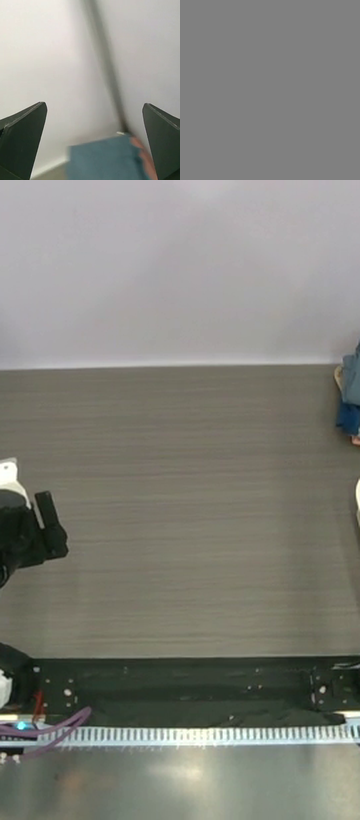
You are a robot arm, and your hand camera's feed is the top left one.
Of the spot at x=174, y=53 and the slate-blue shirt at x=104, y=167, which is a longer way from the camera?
slate-blue shirt at x=104, y=167

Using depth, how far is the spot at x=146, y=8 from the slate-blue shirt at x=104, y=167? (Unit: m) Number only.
0.434

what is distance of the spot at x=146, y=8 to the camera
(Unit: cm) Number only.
23.6

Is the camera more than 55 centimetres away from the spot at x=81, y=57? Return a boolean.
false

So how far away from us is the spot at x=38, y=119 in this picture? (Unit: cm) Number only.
13.5

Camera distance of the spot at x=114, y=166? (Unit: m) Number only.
0.491

